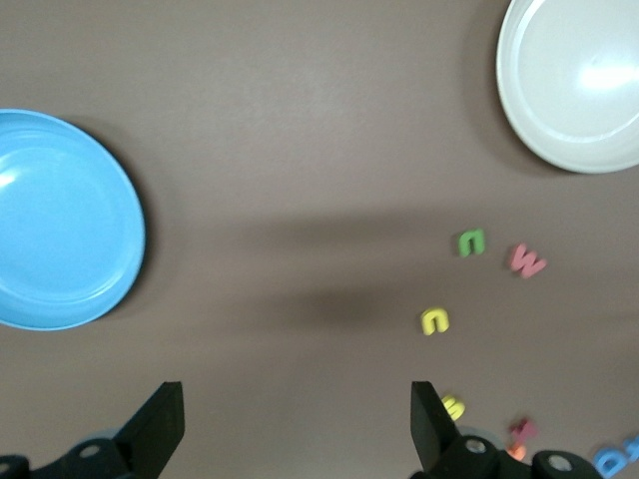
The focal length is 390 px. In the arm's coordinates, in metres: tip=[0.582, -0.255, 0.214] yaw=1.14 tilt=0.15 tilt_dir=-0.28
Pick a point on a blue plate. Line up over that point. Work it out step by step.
Blue plate: at (72, 222)
Spot straight below the gripper: (306, 254)
Error right in the image: about -0.218 m
Error up in the image: about 0.038 m
Image right, in the arm's axes = (cos(yaw), sin(yaw)) = (cos(1.14), sin(1.14)) = (0.418, 0.909)
Image up, in the arm's axes = (-sin(yaw), cos(yaw)) = (-0.909, 0.418)
Move = error right * image right + error up * image up = -0.218 * (0.418, 0.909) + 0.038 * (-0.909, 0.418) = (-0.126, -0.182) m
Goal = tip + move = (0.582, -0.255) + (-0.126, -0.182) = (0.456, -0.437) m
Distance to move = sqrt((-0.126)^2 + (-0.182)^2) = 0.221 m
Lined up already (within 0.02 m)? 0.221 >= 0.02, so no
